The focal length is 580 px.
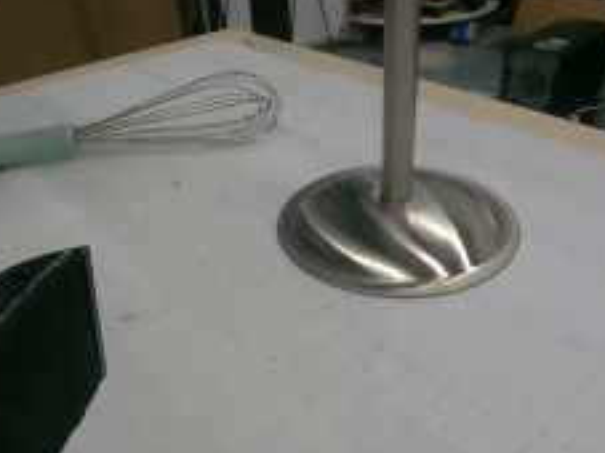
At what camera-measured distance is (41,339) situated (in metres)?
0.07

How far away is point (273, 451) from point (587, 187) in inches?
11.18

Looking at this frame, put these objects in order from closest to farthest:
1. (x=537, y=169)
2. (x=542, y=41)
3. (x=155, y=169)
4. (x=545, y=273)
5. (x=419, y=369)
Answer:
(x=419, y=369)
(x=545, y=273)
(x=537, y=169)
(x=155, y=169)
(x=542, y=41)

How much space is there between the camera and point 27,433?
0.07 meters

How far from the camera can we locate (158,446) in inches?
9.23

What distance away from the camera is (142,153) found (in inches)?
18.63

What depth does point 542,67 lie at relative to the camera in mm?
1622

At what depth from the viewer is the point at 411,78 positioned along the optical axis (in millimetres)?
313

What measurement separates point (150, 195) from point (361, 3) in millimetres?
2865

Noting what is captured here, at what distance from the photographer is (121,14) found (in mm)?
2029

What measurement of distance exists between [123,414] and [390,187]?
0.20 metres

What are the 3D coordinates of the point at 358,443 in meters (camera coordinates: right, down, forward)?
(0.023, 0.087, 0.229)

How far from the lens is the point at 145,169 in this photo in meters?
0.45

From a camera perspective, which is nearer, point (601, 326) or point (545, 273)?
point (601, 326)

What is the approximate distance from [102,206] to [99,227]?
2.7cm

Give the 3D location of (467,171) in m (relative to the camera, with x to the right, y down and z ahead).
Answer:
(0.119, -0.039, 0.417)

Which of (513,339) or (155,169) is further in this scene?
(155,169)
